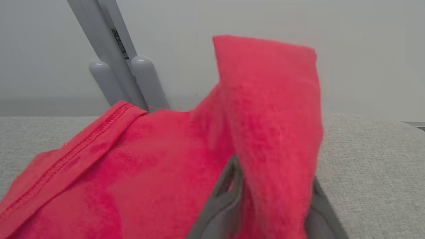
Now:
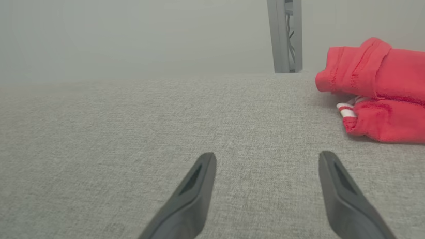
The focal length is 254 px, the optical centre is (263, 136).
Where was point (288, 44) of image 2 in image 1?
[123, 27]
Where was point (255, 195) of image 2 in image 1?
out of view
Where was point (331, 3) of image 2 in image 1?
out of view
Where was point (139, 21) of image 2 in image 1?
out of view
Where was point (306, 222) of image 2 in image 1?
out of view
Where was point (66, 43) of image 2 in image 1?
out of view
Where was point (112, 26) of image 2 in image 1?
out of view
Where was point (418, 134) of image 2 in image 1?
out of view
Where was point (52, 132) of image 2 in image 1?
out of view
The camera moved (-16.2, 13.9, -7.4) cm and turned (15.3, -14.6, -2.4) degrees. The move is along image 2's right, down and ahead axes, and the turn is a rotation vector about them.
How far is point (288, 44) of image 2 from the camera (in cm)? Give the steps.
Match in image 1: (123, 27)
Lens distortion: small
Without the rotation = (123, 27) rotated by (-15.3, 14.6, 2.4) degrees = (208, 103)
Parallax in x = 208 - 288 = -80 px
Pixels from centre = 208 - 263 = -55 px
Depth = (focal length · move right - pixels from centre · move ahead) / parallax = (254 · (-16.2) - (-55) · (-7.4)) / (-80) = (-4114.8 - 407) / (-80) = -4521.8 / (-80) = 56.5 cm
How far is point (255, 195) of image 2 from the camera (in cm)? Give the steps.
Match in image 1: out of view, so can't triangulate
Estimated depth ≈ 13.8 cm
